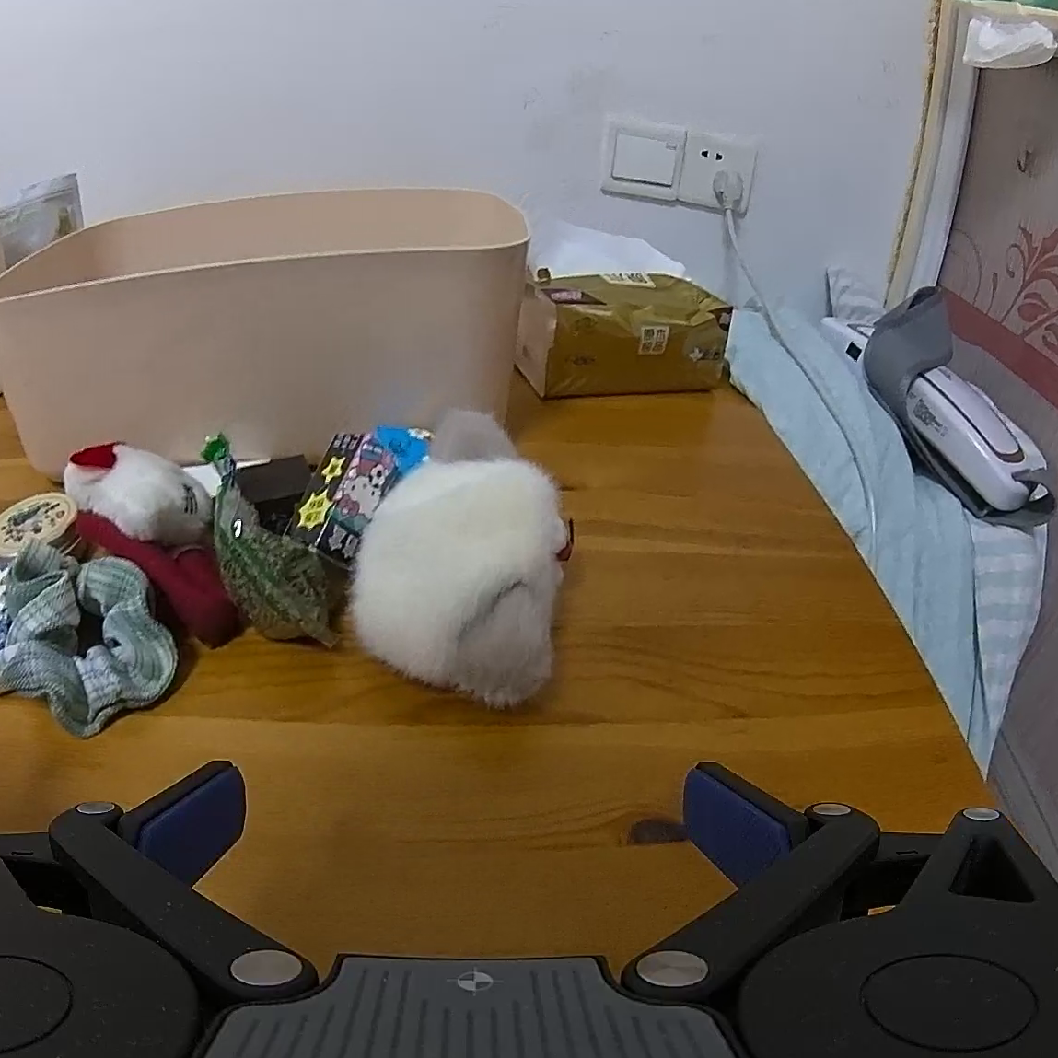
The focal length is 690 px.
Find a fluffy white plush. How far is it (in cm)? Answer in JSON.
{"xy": [462, 579], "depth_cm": 22.5}
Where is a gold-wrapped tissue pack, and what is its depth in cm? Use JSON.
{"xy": [628, 335], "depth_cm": 39.6}
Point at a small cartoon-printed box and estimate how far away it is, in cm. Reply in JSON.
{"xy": [366, 496], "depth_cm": 27.2}
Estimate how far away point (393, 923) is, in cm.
18.1
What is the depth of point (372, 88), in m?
0.551
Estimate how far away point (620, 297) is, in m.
0.393
